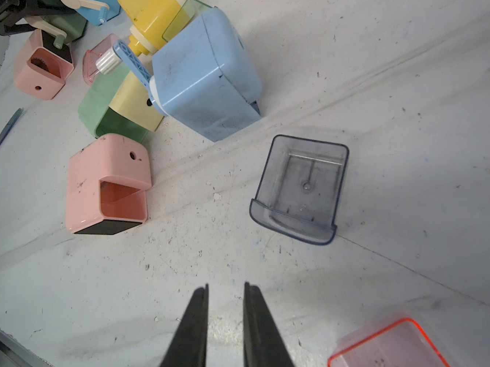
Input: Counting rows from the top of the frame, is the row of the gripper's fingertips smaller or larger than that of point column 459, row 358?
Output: smaller
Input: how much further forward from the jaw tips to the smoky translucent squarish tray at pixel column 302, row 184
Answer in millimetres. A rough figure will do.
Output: 96
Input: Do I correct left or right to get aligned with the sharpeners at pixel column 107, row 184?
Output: left
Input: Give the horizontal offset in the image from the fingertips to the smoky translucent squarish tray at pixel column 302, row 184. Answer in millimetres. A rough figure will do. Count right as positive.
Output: 57
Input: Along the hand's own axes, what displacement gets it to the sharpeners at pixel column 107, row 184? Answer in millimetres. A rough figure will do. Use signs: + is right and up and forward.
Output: [-109, -30, 125]
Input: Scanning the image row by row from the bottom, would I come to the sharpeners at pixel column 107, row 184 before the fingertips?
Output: no
